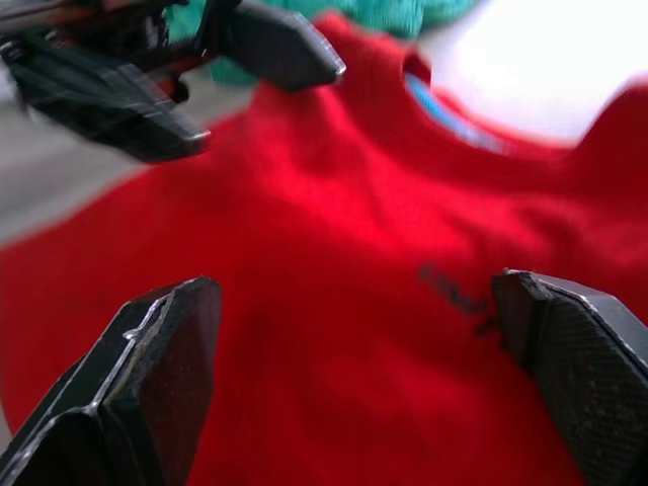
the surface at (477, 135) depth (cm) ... 14.7
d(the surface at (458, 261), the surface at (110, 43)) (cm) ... 14.2
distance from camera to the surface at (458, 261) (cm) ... 11.1
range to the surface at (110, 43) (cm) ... 14.2
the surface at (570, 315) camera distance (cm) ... 7.1
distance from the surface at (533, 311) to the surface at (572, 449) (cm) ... 2.5
